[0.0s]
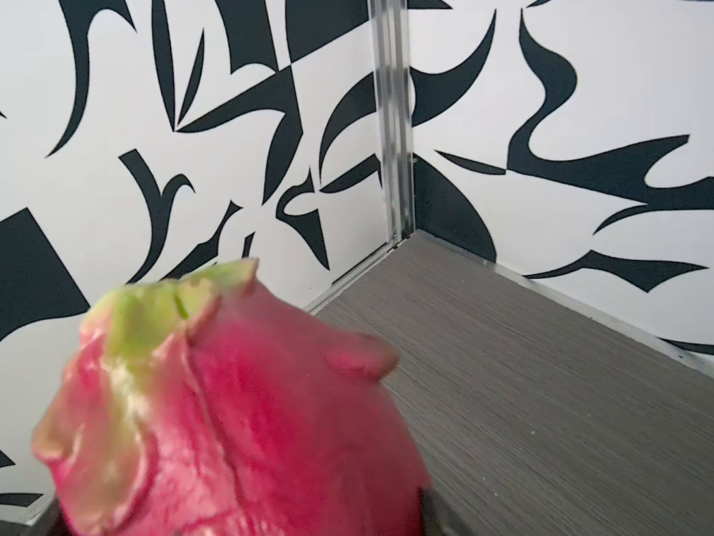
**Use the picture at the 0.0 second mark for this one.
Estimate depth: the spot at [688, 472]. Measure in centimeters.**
about 45.5 centimeters

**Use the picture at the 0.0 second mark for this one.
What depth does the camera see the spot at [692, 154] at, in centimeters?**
about 46.7 centimeters

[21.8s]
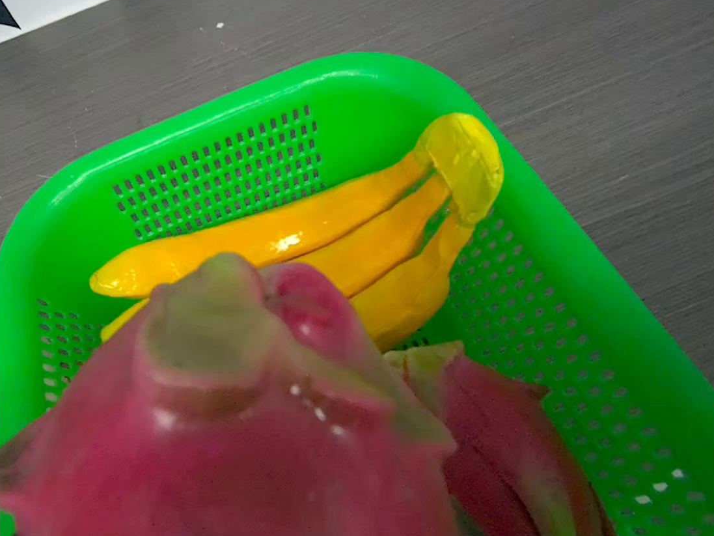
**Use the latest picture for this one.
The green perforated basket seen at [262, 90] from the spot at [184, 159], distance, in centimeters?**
about 6.0 centimeters

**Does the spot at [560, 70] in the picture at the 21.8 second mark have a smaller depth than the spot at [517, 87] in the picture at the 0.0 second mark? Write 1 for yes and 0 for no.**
1

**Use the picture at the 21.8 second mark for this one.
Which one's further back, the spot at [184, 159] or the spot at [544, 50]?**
the spot at [544, 50]

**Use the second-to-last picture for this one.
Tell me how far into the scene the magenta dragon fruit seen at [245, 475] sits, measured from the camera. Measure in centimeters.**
about 6.6 centimeters

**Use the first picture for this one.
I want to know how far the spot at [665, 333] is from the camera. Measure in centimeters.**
about 56.9 centimeters

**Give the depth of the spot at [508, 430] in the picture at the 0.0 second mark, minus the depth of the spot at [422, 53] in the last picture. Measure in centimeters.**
8.6 centimeters

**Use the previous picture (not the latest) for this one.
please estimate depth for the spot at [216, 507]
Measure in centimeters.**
about 6.4 centimeters

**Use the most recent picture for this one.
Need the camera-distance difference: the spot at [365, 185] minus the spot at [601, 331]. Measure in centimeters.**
about 5.9 centimeters

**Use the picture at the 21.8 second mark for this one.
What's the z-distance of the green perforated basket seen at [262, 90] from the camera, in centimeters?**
about 25.0 centimeters

